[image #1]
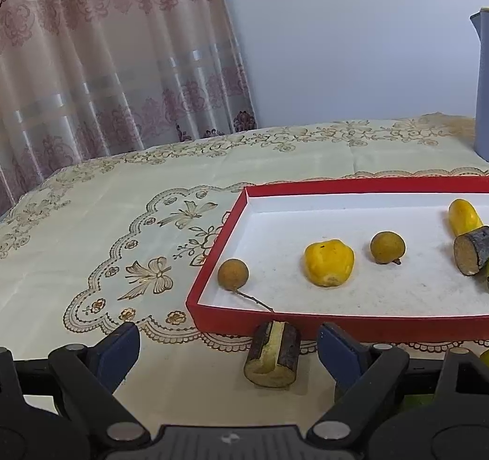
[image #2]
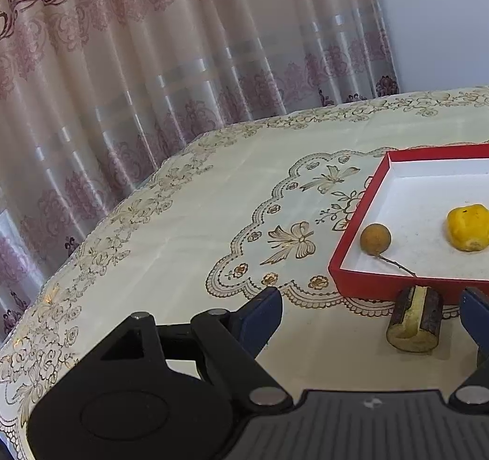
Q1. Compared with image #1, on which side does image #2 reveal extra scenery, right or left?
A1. left

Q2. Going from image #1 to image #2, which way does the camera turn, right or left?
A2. left

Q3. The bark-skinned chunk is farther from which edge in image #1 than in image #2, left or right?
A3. right

